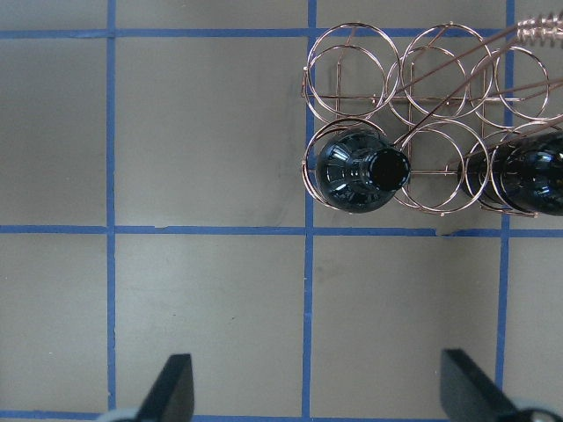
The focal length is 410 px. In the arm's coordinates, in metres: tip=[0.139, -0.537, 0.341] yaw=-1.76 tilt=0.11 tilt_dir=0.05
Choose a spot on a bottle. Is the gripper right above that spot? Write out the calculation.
Bottle: at (361, 171)
Where the gripper would land: (301, 261)
Offset right in the picture: about 0.035 m
Offset up in the picture: about 0.084 m
Picture right, in the arm's axes = (cos(yaw), sin(yaw)) = (cos(-1.76), sin(-1.76)) = (-0.188, -0.982)
Picture up, in the arm's axes = (-sin(yaw), cos(yaw)) = (0.982, -0.188)
Move = offset right * picture right + offset up * picture up = 0.035 * (-0.188, -0.982) + 0.084 * (0.982, -0.188) = (0.076, -0.050) m
Goal = tip + move = (0.139, -0.537) + (0.076, -0.050) = (0.215, -0.587) m
Distance to move = sqrt(0.076^2 + (-0.050)^2) = 0.091 m
Lined up (within 0.02 m)? 0.091 >= 0.02, so no
